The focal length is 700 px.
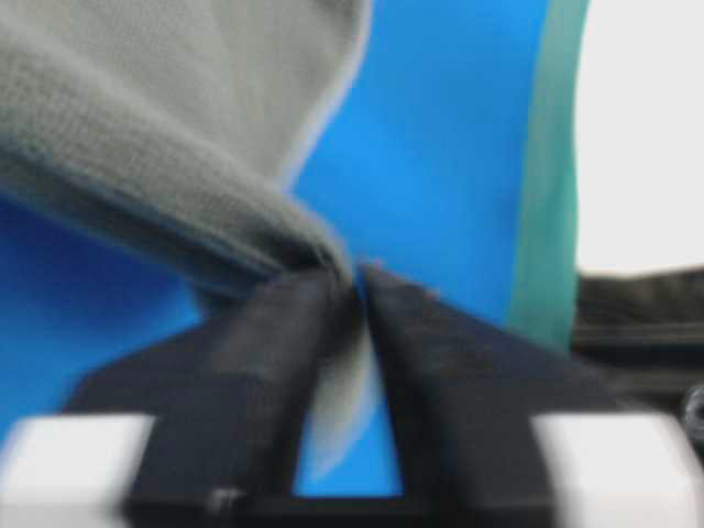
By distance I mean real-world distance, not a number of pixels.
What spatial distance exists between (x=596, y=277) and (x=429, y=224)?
109 millimetres

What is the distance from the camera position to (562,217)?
31.5 cm

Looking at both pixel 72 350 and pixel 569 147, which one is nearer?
pixel 72 350

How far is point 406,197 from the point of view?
26.4cm

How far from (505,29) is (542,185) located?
7.1 centimetres

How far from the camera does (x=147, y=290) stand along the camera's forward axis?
18.9cm

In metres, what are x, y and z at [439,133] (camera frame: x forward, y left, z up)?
(0.277, -0.040, 0.050)

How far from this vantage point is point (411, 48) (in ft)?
0.890

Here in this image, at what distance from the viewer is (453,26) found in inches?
11.33

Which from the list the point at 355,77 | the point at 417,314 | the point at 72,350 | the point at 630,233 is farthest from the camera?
the point at 630,233

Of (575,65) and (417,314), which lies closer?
(417,314)

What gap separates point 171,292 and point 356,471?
0.288 ft

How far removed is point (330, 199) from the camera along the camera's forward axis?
0.792 ft

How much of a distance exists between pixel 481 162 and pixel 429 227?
0.142 ft

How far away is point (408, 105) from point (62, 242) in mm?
143

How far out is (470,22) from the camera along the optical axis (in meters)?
0.295

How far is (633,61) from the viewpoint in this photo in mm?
374

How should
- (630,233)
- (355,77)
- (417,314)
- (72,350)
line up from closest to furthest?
(417,314) < (72,350) < (355,77) < (630,233)

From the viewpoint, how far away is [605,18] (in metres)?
0.362

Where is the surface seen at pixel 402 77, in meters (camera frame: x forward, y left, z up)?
(0.267, -0.024, 0.069)

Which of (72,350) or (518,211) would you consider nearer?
(72,350)

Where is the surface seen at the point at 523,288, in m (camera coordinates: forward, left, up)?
(0.298, -0.078, -0.012)

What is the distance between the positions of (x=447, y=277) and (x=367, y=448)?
7.5cm
